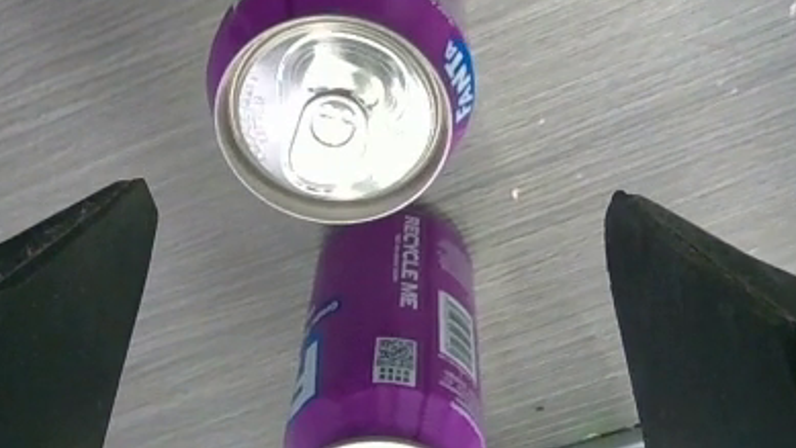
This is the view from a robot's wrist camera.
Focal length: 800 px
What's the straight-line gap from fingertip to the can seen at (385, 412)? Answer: about 0.113 metres
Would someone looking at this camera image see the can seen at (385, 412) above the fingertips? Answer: no
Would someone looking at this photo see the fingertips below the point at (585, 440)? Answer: no
